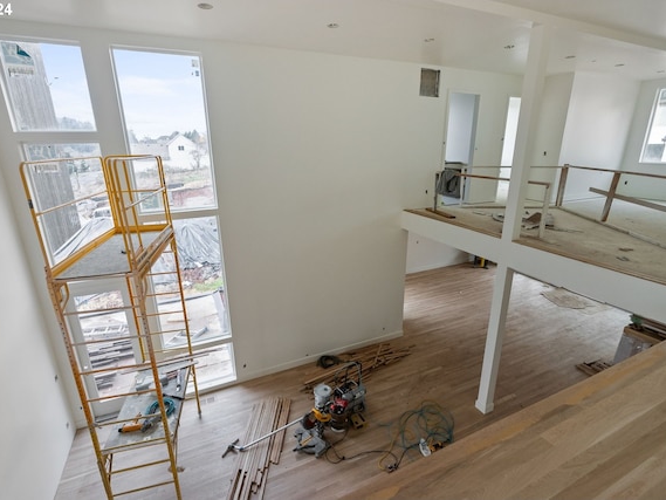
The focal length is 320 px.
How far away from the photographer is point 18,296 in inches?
135

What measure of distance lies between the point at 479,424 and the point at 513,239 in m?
2.66

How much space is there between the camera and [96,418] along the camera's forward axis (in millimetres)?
4549

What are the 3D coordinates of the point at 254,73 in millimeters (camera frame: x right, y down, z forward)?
(-1053, -2375, 4250)

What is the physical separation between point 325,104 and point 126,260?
11.4 feet

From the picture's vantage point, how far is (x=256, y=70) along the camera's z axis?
4.25 m

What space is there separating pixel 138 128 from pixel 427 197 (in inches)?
186

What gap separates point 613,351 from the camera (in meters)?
6.06

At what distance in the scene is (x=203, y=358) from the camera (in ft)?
16.8

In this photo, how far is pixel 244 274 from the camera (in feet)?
16.0

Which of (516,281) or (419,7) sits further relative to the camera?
(516,281)

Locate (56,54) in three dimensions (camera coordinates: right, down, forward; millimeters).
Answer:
(-3050, -2158, 3496)

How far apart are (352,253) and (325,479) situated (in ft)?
10.7

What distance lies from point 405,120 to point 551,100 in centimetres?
376

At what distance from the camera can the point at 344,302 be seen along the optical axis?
5812 mm

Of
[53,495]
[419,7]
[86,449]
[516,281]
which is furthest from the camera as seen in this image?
[516,281]

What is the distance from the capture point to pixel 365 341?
245 inches

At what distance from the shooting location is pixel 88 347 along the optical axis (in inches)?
170

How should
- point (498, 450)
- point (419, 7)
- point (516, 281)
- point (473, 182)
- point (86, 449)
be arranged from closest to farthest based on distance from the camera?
point (498, 450) → point (419, 7) → point (86, 449) → point (473, 182) → point (516, 281)

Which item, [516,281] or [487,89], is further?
[516,281]

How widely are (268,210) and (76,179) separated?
235 cm

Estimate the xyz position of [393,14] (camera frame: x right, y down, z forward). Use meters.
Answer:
(0.60, -2.33, 3.13)

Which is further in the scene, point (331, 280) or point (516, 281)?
point (516, 281)
